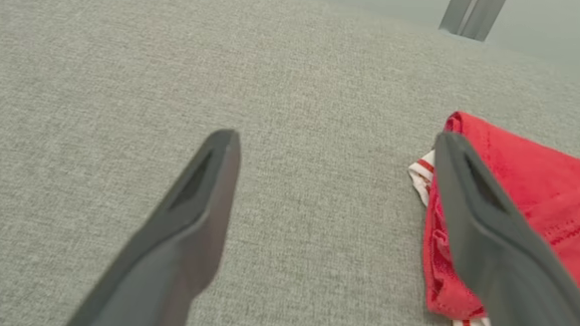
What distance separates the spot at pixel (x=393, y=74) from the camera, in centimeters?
34.1 centimeters
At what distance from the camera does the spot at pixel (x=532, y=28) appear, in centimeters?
70.9 centimeters
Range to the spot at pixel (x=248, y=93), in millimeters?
289 millimeters
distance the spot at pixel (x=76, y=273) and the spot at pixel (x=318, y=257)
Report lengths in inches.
3.8 inches
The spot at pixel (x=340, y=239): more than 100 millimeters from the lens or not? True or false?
true
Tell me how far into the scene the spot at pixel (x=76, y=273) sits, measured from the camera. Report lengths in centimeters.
19.6 centimeters
